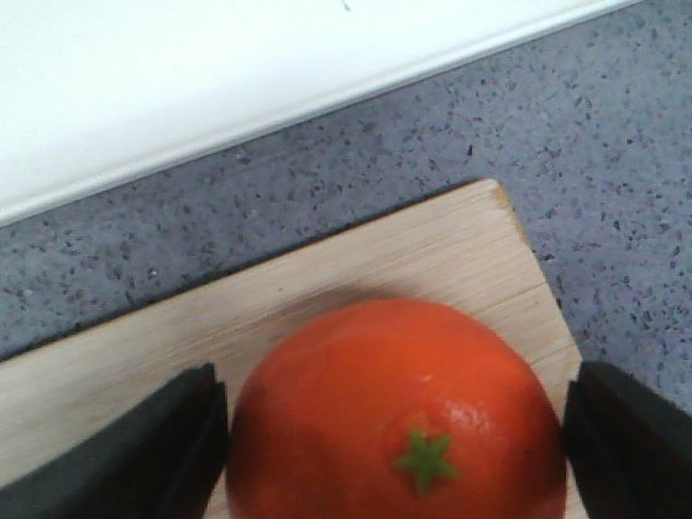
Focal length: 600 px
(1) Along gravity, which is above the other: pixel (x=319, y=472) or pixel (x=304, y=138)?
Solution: pixel (x=319, y=472)
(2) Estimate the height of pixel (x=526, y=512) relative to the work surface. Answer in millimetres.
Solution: 76 millimetres
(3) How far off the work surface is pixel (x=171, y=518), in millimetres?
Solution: 77 millimetres
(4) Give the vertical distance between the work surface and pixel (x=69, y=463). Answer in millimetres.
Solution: 91 millimetres
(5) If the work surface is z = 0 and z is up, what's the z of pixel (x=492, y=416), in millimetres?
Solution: 77 millimetres
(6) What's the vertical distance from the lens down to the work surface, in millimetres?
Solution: 176 millimetres
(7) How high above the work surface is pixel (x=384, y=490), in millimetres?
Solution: 77 millimetres
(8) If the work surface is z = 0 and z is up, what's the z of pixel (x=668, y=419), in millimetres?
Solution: 97 millimetres
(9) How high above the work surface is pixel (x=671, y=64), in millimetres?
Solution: 0 millimetres
